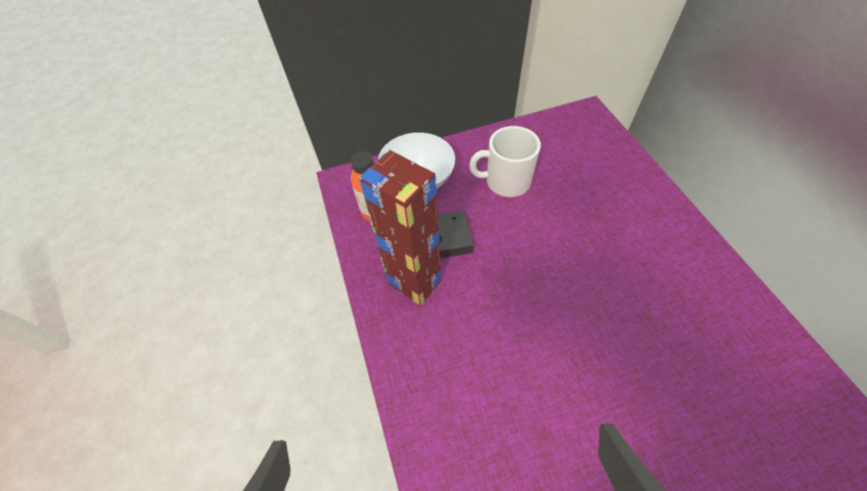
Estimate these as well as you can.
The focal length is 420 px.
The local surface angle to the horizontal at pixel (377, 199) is 90 degrees.
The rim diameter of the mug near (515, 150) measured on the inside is 66 millimeters.
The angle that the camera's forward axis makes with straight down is 33 degrees.
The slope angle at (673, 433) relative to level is 0 degrees.
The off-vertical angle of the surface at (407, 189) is 90 degrees.
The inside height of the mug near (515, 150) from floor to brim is 75 millimeters.
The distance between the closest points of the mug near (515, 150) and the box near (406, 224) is 170 millimeters.
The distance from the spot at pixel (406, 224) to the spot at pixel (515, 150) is 332 millimeters.
